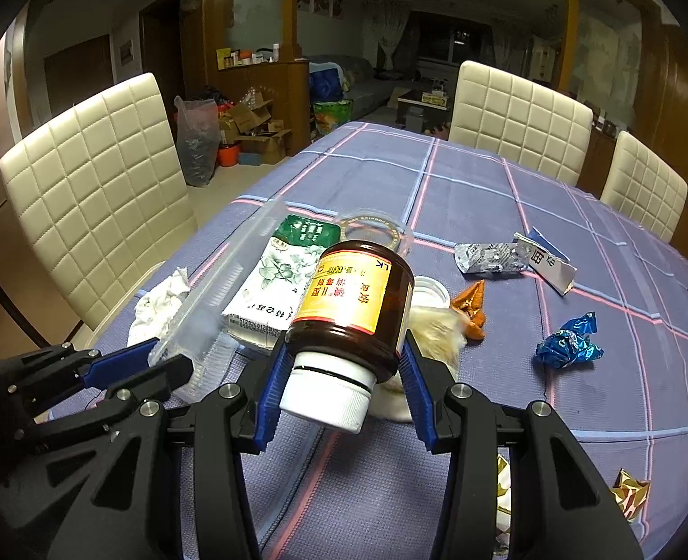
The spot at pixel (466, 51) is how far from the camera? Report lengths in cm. About 378 centimetres.
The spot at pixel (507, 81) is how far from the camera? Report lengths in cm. About 47 centimetres.
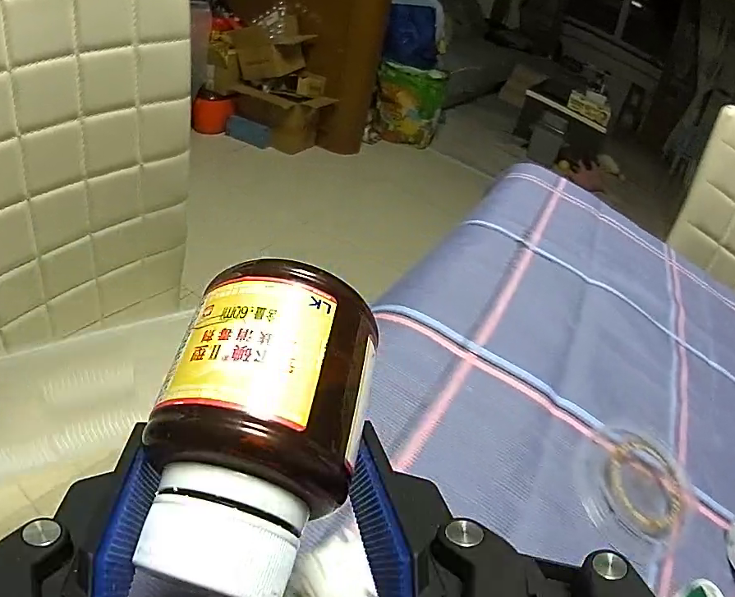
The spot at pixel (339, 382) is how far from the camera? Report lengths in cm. About 10 centimetres.
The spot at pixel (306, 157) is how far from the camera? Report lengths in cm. About 225 centimetres.
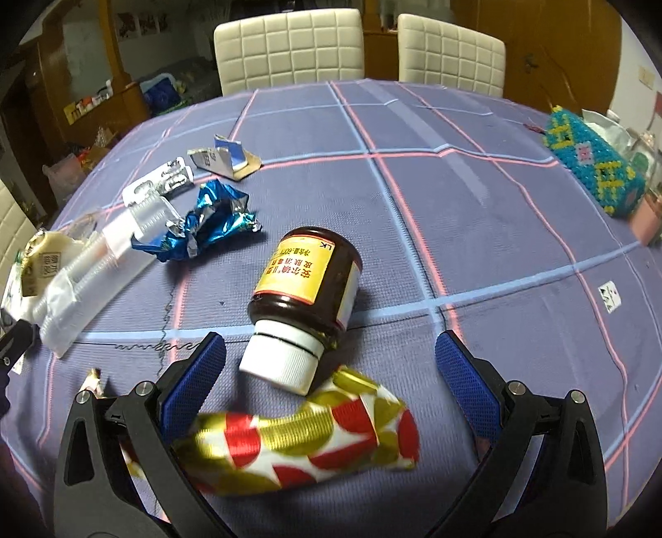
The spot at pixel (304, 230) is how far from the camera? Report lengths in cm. About 11 centimetres.
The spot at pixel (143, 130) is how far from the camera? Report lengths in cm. About 39 centimetres.
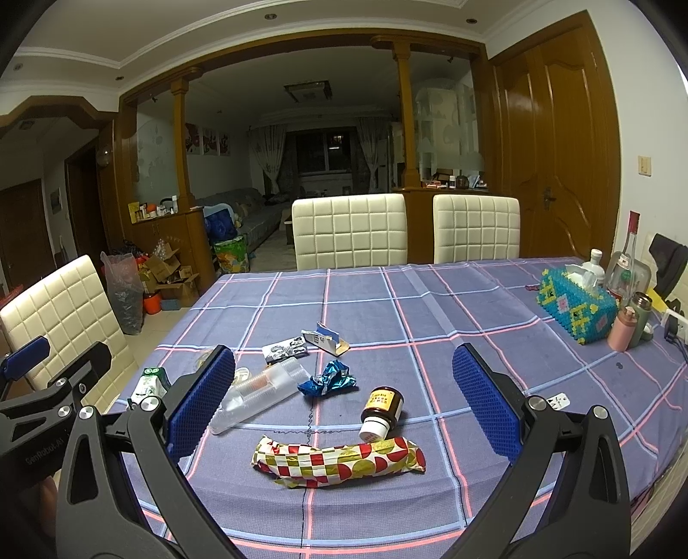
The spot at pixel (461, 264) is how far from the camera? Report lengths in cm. About 78 centimetres.
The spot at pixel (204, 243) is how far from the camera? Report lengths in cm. About 231 centimetres.
